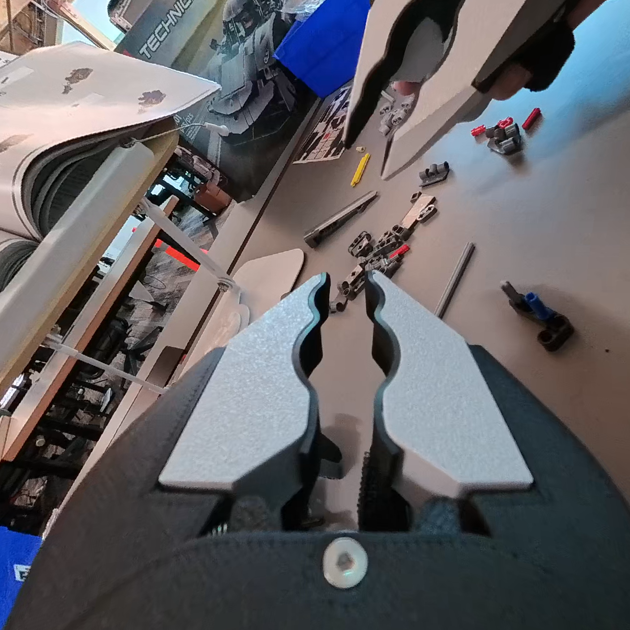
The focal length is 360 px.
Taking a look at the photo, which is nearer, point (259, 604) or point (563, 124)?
point (259, 604)

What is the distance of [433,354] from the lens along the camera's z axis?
0.09 m

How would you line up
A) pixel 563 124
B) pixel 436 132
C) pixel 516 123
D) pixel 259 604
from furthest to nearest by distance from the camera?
pixel 516 123 → pixel 563 124 → pixel 436 132 → pixel 259 604

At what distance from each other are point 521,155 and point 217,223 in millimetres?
4429

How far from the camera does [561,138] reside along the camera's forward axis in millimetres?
204

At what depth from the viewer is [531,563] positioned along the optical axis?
0.152ft

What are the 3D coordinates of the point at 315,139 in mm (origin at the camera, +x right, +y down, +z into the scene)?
(6, -272, 558)

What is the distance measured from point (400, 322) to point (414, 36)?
0.582 ft

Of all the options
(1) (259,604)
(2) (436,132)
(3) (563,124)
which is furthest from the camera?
(3) (563,124)

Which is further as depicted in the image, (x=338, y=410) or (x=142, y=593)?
(x=338, y=410)

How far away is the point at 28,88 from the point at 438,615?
0.50 m

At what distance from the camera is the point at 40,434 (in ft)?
4.96

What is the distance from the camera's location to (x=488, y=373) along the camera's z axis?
0.269 feet

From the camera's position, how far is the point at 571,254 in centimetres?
16.5

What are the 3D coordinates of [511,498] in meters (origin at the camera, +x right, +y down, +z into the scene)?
(0.034, 0.031, 0.058)

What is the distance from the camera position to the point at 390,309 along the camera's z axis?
107mm

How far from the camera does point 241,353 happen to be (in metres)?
0.09

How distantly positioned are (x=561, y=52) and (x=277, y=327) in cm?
18.4

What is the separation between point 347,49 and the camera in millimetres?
529

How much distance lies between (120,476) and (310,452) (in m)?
0.03

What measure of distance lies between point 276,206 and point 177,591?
524 mm

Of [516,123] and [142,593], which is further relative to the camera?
[516,123]

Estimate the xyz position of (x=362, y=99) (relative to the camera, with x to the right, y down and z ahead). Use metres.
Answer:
(0.028, -0.118, 0.195)
